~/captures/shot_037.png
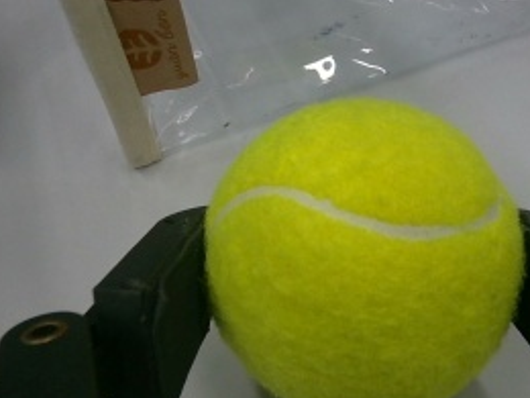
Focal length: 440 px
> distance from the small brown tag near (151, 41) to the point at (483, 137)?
About 4.4 inches.
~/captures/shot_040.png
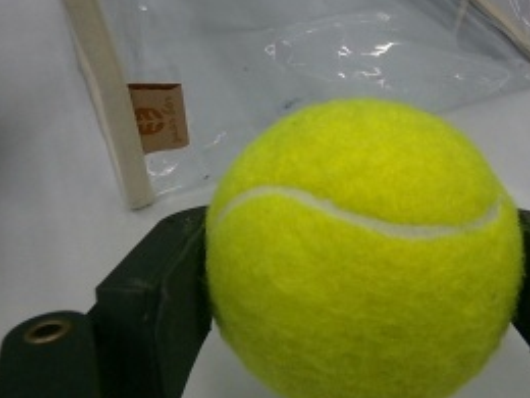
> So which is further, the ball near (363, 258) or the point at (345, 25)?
The point at (345, 25).
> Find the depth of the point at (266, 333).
About 2.9 inches.
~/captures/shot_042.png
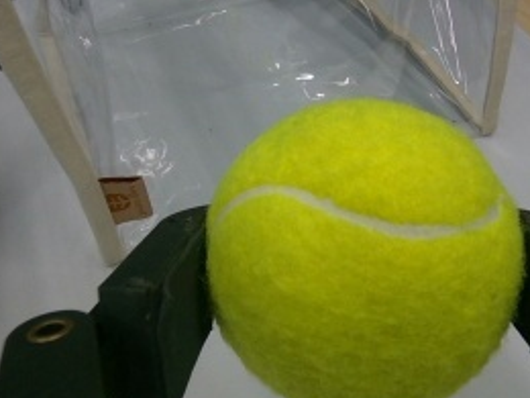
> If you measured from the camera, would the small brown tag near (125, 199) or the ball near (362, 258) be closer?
The ball.
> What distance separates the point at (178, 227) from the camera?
About 3.5 inches.
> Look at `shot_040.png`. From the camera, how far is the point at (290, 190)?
About 2.8 inches.
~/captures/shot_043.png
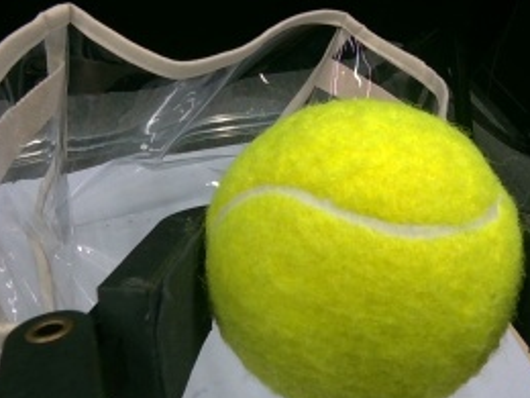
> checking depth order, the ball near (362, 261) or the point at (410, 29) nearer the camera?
The ball near (362, 261).
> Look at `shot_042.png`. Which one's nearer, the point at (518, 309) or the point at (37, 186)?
The point at (518, 309).
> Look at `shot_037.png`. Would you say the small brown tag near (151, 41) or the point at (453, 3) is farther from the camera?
The point at (453, 3).
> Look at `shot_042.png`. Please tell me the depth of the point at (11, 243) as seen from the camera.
About 9.8 inches.
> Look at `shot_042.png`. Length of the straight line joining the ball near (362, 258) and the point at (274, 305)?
About 0.6 inches.
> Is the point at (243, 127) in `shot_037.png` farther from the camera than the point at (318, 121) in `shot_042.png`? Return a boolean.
True
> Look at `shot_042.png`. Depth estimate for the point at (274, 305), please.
About 2.8 inches.
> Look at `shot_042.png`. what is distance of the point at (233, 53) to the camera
About 13.3 inches.
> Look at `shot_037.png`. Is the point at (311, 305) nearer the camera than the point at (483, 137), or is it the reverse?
The point at (311, 305).
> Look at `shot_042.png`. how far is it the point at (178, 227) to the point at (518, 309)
About 2.8 inches.
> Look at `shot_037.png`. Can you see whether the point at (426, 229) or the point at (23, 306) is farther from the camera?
The point at (23, 306).
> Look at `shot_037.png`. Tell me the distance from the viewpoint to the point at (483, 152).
About 5.7 inches.
